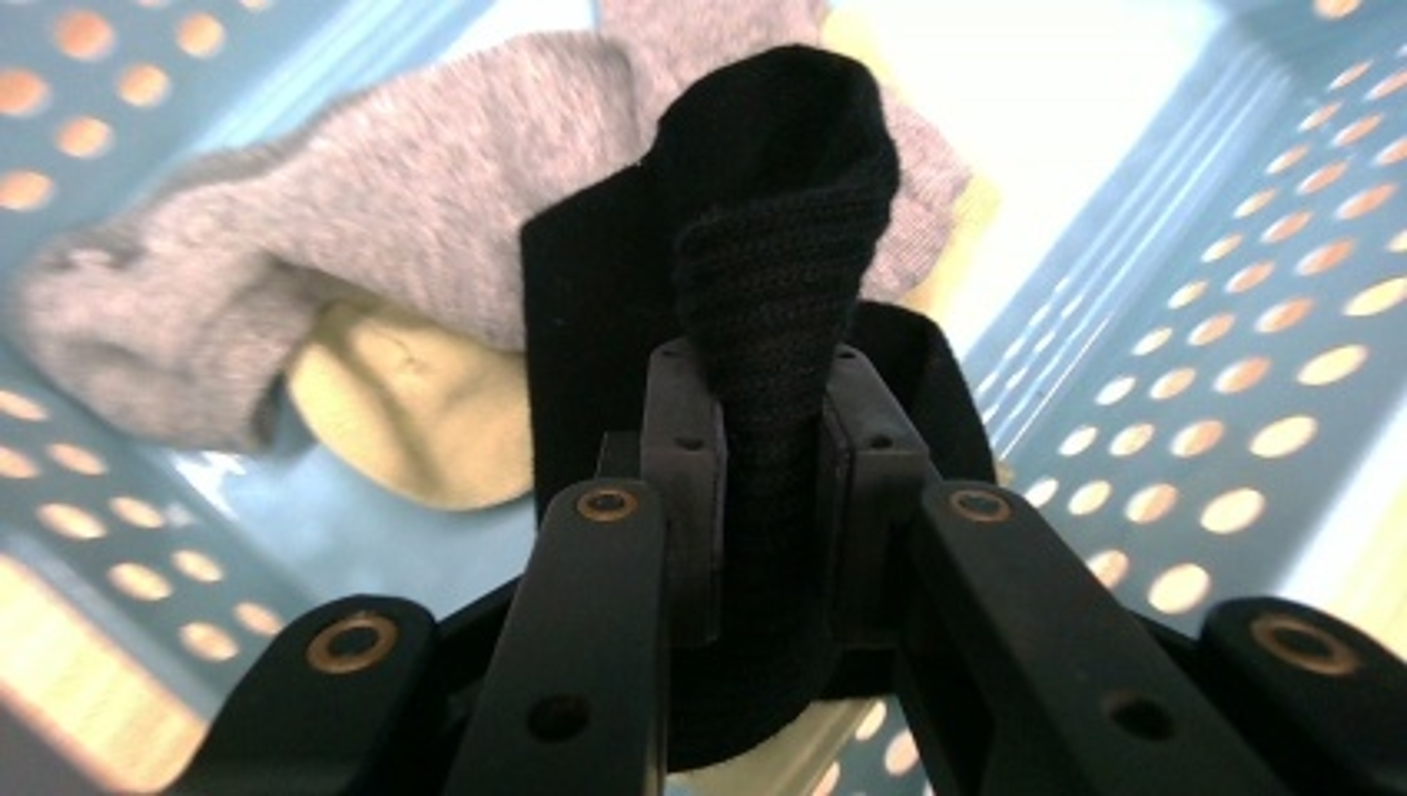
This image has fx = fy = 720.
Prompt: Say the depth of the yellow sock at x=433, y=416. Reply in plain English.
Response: About 15.5 centimeters from the camera.

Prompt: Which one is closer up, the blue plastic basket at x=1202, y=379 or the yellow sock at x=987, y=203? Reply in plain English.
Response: The blue plastic basket is the nearer one.

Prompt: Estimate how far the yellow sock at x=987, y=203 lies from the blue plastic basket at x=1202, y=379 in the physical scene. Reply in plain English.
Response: ~6.6 centimeters

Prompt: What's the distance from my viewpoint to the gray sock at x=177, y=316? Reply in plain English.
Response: It's roughly 13.3 centimeters from the lens.

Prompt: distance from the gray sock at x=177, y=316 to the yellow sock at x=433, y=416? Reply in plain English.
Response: Approximately 4.9 centimeters.

